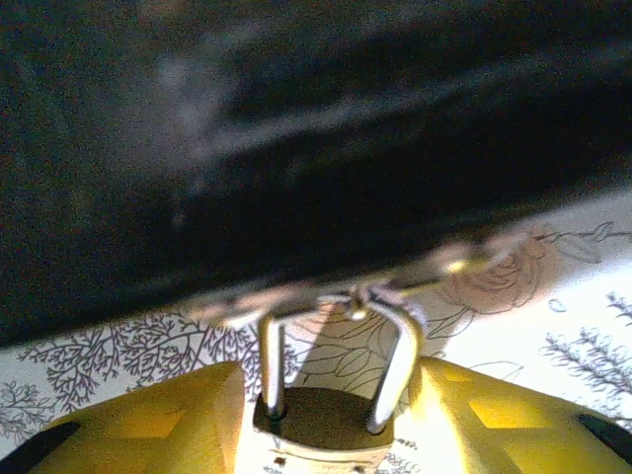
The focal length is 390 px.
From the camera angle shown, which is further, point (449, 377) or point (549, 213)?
point (549, 213)

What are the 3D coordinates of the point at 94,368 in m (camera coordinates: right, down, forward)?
(-0.064, 0.037, 0.108)

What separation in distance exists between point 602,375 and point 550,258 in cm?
3.3

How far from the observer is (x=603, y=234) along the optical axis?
0.328 ft

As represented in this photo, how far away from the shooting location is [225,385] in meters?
0.079

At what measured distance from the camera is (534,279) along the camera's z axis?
3.97 inches

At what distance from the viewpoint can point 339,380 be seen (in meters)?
0.104

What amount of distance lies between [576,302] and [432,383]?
5.3 cm

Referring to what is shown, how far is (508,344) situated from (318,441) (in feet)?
0.181

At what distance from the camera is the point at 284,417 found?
0.092 meters

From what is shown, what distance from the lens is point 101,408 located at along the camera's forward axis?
2.73 inches

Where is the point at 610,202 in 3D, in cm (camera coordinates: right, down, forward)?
(7.6, -0.9, 10.0)

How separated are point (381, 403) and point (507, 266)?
0.048 meters

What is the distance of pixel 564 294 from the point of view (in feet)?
0.329

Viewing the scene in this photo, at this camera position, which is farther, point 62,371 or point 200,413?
point 62,371

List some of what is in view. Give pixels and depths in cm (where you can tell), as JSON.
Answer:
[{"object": "dark blue box", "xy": [297, 149]}, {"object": "padlock", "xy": [320, 427], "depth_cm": 8.9}]

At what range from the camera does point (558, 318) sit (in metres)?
0.100
